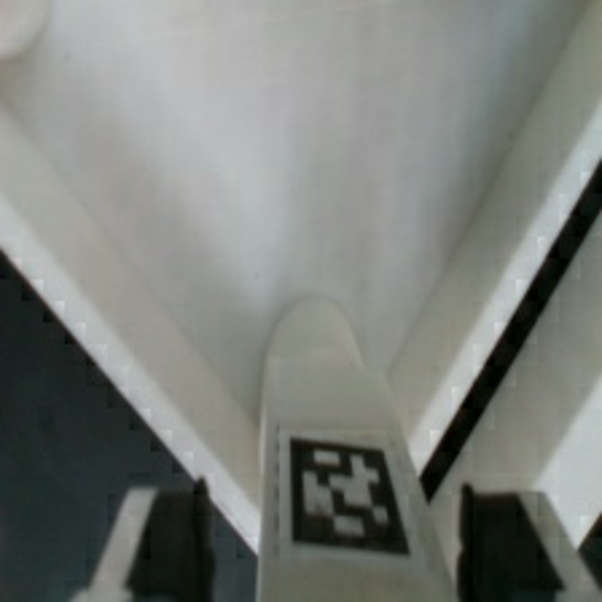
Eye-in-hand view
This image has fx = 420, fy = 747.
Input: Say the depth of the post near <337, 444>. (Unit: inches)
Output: I'd say 3.5 inches.
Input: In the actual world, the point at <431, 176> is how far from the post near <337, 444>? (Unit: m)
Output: Roughly 0.068 metres.
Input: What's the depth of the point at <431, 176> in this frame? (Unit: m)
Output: Depth: 0.133 metres.
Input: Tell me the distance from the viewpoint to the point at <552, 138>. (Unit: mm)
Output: The point at <552, 138> sits about 119 millimetres away.
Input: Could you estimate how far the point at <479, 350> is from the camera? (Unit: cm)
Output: It's about 11.6 centimetres away.
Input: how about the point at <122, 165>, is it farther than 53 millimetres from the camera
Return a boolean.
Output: True
